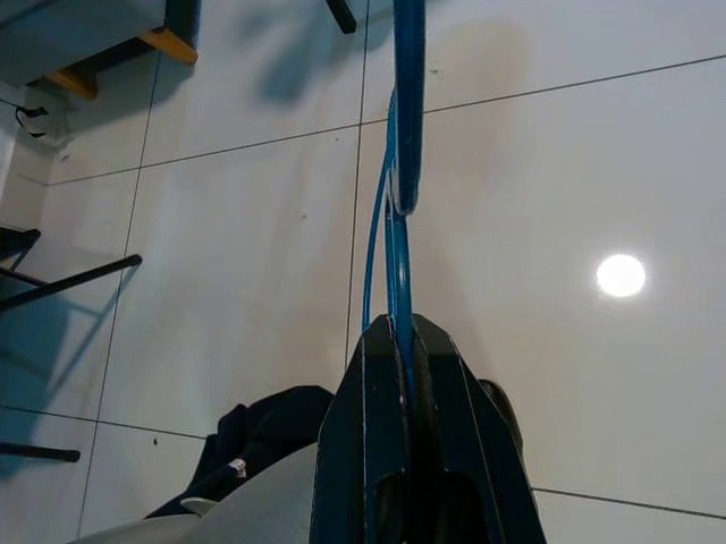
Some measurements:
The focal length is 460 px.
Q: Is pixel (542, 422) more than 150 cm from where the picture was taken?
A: No.
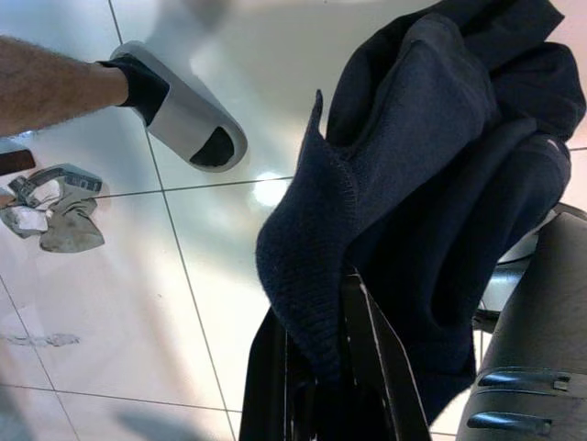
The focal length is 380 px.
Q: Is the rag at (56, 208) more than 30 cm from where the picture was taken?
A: Yes.
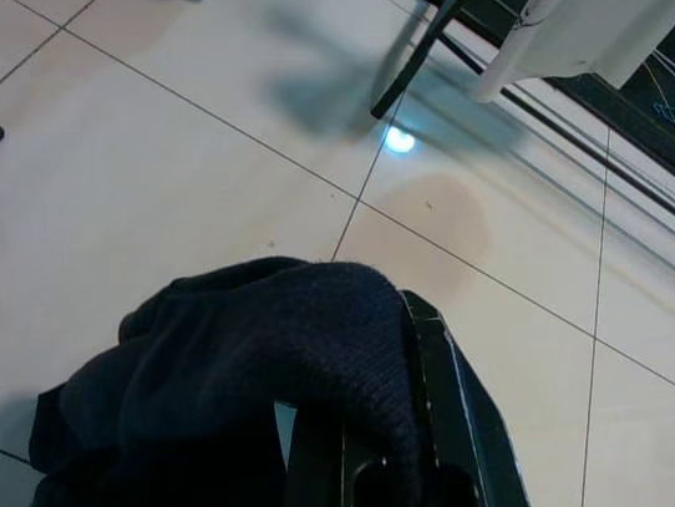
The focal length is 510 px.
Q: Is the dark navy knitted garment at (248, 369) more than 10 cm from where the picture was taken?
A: No.
